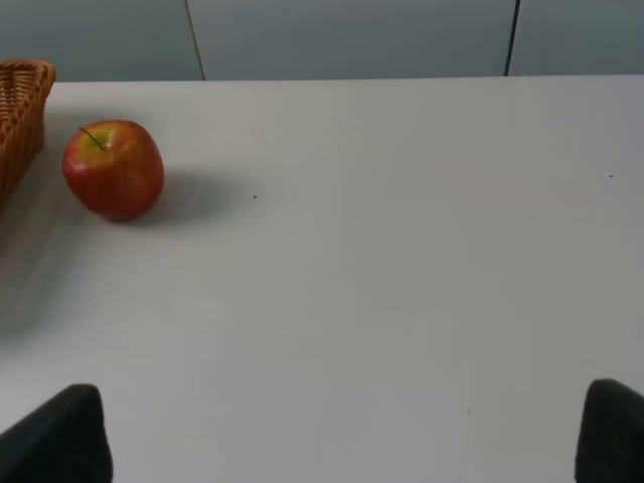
Locate a red apple with one point.
column 113, row 170
How far from the camera would you say the spot at column 451, row 284 is (centimeters)? Digits only.
46.4
Any basket in view? Return a boolean.
true
So how far is the spot at column 119, row 212 from the spot at column 640, row 226 (centimeters)? Digits only.
42.9
